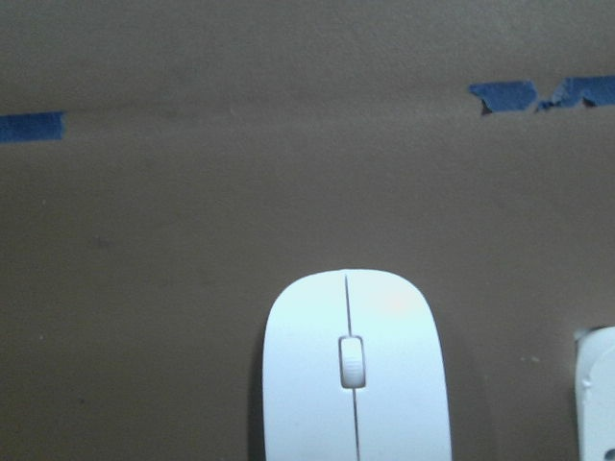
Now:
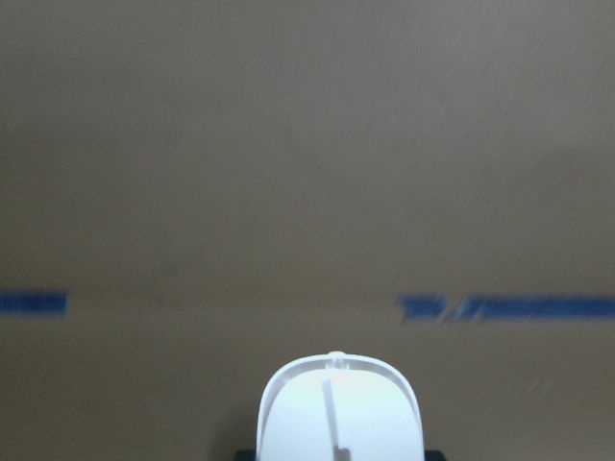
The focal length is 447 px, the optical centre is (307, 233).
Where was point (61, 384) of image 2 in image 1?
[66, 224]
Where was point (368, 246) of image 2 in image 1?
[430, 20]
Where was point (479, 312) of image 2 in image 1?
[583, 97]
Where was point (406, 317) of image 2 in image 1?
[486, 108]
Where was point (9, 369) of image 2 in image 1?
[5, 210]
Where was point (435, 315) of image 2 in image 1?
[524, 104]
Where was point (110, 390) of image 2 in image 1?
[122, 227]
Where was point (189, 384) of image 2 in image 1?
[216, 214]
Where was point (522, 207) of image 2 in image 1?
out of view
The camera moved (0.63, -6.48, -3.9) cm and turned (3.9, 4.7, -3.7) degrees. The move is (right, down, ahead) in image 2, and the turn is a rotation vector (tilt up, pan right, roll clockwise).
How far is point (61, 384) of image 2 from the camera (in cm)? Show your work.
Match in image 1: (66, 224)
Lens distortion: small
Without the rotation = (66, 224) rotated by (-3.9, -4.7, 3.7) degrees = (17, 237)
Parallax in y = 237 − 384 = -147 px
Pixels from centre = 237 − 233 = 4 px
Depth = (focal length × move down − pixels from centre × move ahead) ÷ parallax = (447 × (-6.48) − 4 × (-3.9)) ÷ (-147) = (-2896.56 − (-15.6)) ÷ (-147) = -2880.96 ÷ (-147) = 19.6 cm
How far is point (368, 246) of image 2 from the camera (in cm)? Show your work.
Match in image 1: (430, 20)
Lens distortion: small
Without the rotation = (430, 20) rotated by (-3.9, -4.7, 3.7) degrees = (400, 67)
Parallax in y = 67 − 246 = -179 px
Pixels from centre = 67 − 233 = -166 px
Depth = (focal length × move down − pixels from centre × move ahead) ÷ parallax = (447 × (-6.48) − (-166) × (-3.9)) ÷ (-179) = (-2896.56 − 647.4) ÷ (-179) = -3543.96 ÷ (-179) = 19.8 cm
